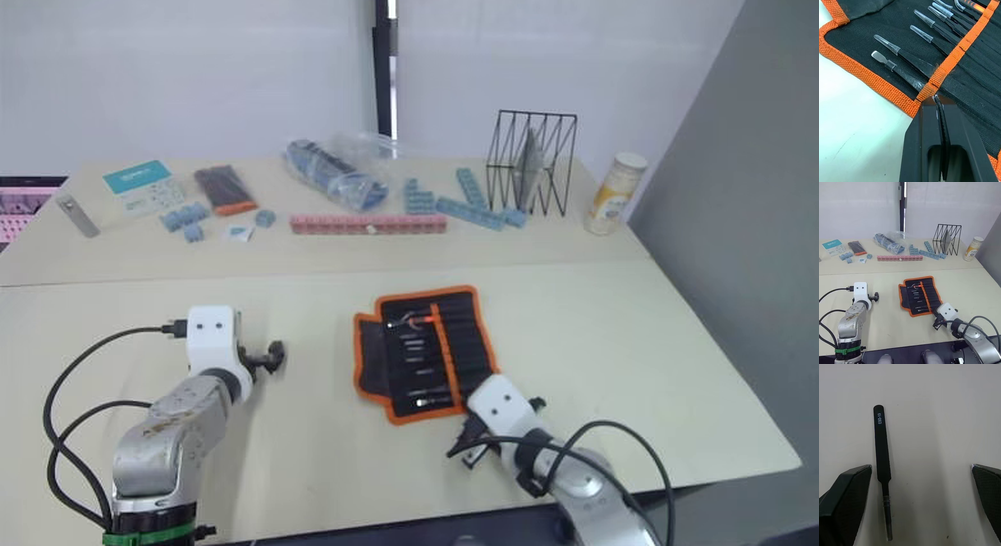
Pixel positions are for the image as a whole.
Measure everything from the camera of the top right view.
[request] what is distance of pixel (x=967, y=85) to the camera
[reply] ~115 mm
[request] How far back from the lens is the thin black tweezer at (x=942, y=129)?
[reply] ~65 mm
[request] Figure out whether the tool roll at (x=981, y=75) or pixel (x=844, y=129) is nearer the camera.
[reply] pixel (x=844, y=129)
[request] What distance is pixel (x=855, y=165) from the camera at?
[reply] ~92 mm
